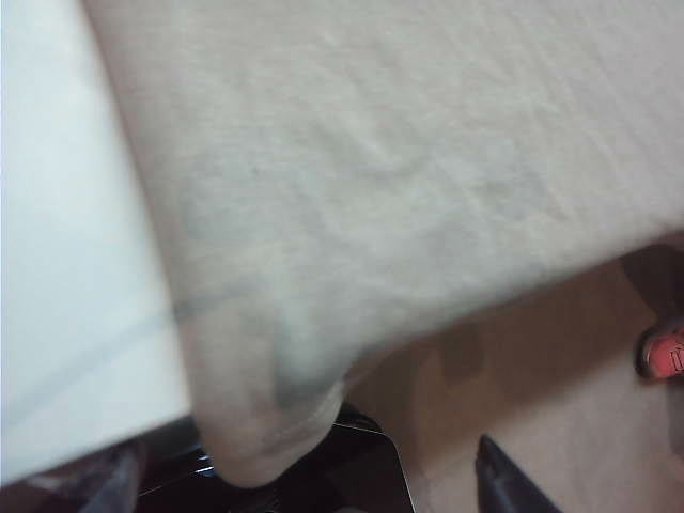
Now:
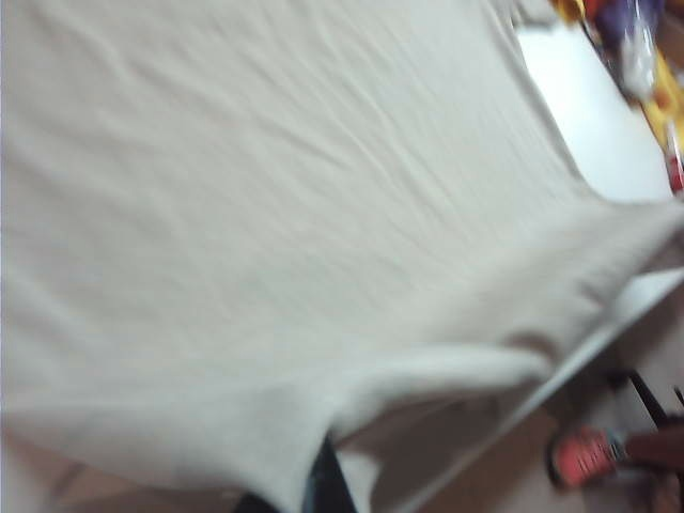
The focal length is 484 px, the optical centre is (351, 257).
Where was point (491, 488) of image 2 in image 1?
[571, 365]
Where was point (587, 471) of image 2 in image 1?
[679, 366]
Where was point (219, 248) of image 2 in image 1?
out of view
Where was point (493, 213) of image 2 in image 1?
out of view
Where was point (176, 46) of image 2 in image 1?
out of view
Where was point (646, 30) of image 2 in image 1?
out of view
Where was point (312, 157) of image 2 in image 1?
out of view
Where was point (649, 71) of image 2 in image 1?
out of view
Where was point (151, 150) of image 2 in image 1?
out of view
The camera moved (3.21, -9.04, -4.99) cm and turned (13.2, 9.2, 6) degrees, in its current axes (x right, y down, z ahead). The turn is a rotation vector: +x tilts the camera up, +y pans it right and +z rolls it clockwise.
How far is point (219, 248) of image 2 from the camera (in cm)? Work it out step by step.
Same point in image 1: out of view, so can't triangulate
Depth by eye ≈ 22.1 cm
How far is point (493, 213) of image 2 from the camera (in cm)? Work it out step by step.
Same point in image 1: out of view, so can't triangulate
Depth by eye ≈ 37.4 cm
